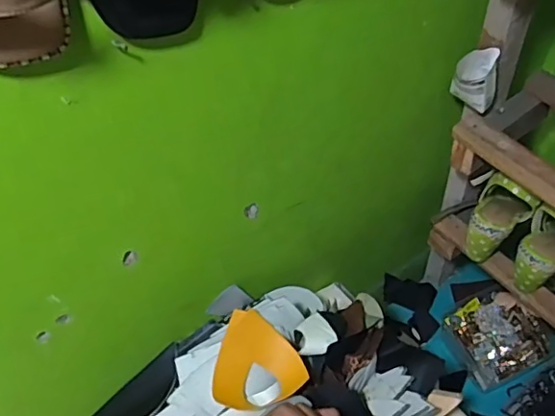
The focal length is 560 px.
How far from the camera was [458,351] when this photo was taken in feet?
3.105

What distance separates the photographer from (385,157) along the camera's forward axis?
2.614ft

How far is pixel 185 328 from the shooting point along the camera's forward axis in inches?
29.39

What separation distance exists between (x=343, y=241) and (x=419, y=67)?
29.5 cm

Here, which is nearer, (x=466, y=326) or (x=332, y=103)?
(x=332, y=103)

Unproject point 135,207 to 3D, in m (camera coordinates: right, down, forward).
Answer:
(-0.132, 0.001, 0.568)

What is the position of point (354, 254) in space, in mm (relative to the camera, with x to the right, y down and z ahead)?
(138, 81, 947)

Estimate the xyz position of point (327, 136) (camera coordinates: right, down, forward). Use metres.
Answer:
(0.066, -0.085, 0.687)

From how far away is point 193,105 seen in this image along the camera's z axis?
54.1cm

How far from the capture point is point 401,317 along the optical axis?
1.018 metres

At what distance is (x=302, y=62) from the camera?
0.588m

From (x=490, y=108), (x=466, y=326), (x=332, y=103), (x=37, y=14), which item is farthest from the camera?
(x=466, y=326)

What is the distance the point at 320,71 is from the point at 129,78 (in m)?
0.217

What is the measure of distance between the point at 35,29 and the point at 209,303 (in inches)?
16.84

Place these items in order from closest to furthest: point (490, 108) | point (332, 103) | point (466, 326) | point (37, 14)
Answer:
point (37, 14)
point (332, 103)
point (490, 108)
point (466, 326)

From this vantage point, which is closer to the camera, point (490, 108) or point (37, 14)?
point (37, 14)

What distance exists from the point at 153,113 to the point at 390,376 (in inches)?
16.20

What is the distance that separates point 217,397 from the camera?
0.631 m

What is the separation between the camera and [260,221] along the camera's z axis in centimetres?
70.5

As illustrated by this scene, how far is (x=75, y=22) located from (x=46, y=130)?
0.086 m

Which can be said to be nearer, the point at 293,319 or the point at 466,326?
the point at 293,319

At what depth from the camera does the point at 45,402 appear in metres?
0.678

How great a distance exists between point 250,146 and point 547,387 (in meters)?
0.653
